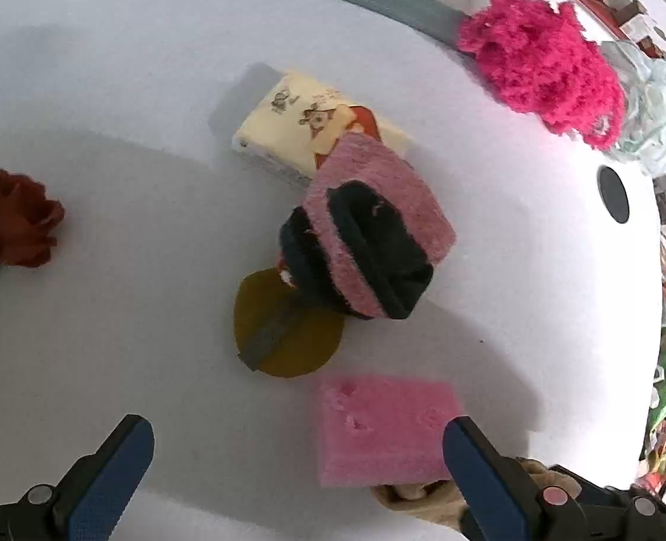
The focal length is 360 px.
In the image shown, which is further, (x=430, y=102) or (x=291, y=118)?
(x=430, y=102)

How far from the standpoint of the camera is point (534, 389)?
0.653 feet

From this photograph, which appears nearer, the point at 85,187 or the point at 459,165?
the point at 85,187

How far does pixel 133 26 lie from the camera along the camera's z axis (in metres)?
0.170

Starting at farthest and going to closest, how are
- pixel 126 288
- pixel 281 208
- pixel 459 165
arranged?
pixel 459 165
pixel 281 208
pixel 126 288

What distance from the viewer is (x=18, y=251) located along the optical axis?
0.115 metres

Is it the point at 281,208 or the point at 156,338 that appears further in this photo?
the point at 281,208

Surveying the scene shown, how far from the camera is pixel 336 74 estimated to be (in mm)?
196

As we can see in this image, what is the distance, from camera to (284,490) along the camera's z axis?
5.95 inches

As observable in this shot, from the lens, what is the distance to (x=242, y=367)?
156 millimetres

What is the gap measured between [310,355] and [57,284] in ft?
0.421

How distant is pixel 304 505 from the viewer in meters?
0.152

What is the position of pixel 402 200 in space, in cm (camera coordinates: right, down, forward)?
(2.7, -2.7, 13.6)

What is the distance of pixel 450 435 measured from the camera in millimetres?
96

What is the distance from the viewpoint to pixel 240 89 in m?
0.179

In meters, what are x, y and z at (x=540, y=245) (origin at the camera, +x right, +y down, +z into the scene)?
(0.140, -0.021, 0.217)

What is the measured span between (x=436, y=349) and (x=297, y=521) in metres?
0.115

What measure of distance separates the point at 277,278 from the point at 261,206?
0.039 meters

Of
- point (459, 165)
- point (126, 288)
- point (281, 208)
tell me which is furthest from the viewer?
point (459, 165)

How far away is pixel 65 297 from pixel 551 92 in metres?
0.311

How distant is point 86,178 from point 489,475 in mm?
207

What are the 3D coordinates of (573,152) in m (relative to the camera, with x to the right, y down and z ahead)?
(0.204, -0.105, 0.247)

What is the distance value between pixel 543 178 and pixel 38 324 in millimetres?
325
